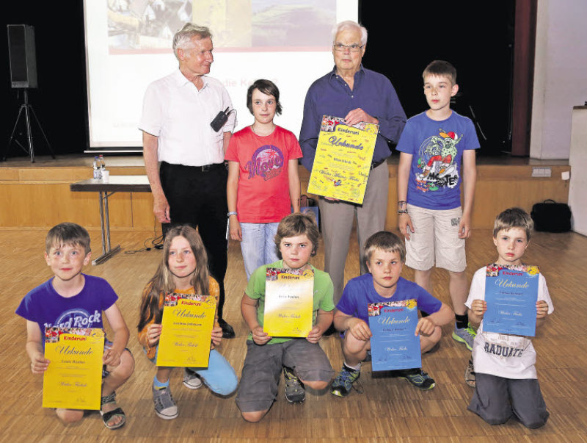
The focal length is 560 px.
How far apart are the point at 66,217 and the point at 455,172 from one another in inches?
166

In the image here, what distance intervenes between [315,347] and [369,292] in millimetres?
308

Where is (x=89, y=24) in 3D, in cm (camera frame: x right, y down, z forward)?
(-229, -221, 631)

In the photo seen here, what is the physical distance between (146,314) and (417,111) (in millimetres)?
6094

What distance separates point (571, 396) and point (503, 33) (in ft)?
20.3

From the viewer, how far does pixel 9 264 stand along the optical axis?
14.2 feet

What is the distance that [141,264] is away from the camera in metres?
4.39

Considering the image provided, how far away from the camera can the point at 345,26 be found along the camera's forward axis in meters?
2.50

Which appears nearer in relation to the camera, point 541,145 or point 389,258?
point 389,258

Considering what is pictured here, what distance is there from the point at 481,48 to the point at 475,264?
13.7 feet

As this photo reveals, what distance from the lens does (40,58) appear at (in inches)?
277

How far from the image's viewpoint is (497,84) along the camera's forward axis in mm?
7469

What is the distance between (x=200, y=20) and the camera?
240 inches

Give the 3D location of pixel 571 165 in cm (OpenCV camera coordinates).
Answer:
(271, -54, 548)

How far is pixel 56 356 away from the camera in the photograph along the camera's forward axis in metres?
1.90

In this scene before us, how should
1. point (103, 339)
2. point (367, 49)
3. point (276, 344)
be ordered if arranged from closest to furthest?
point (103, 339) < point (276, 344) < point (367, 49)

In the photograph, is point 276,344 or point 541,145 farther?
point 541,145

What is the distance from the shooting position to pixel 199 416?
7.00 feet

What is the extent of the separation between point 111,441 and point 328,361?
0.84 metres

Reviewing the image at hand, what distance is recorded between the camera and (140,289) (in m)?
3.75

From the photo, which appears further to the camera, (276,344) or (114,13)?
(114,13)

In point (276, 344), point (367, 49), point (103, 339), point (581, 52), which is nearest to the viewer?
point (103, 339)

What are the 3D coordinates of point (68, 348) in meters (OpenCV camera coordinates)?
(-0.76, 0.43, 1.90)
